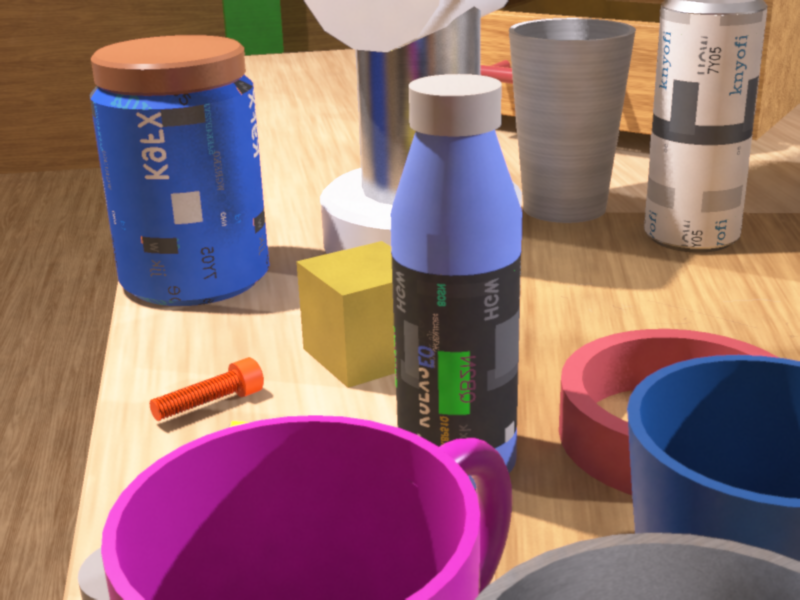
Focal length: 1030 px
which one closer to camera, the bottle at (457, 269) or the cube at (349, 312)? -> bottle
What depth does the camera see the bolt at (210, 390) at? Answer in cm. -> 43.1
What is the depth value of the cup at (568, 112)? Answer in cm. -> 58.3
So how far away from us is the surface at (405, 196) in this picture? Answer in cm. -> 34.1
What's the distance to the surface at (742, 304) from the camera position? Answer in cm. -> 50.9
Depth ordering question: the surface at (532, 1) in front of the surface at (657, 253) relative to the camera? (yes/no) -> No
Of the surface at (425, 283) and the surface at (327, 569), which is a longer way from the camera? -> surface at (425, 283)
If I'm looking through this camera, how far away is the surface at (78, 131)? Answer in cm. -> 322.5
